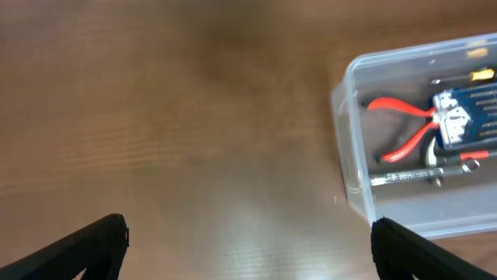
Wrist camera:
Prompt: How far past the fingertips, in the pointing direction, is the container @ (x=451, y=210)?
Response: Roughly 18.9cm.

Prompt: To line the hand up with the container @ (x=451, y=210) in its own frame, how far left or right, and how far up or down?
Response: 27.0cm to the right, then 15.9cm down.

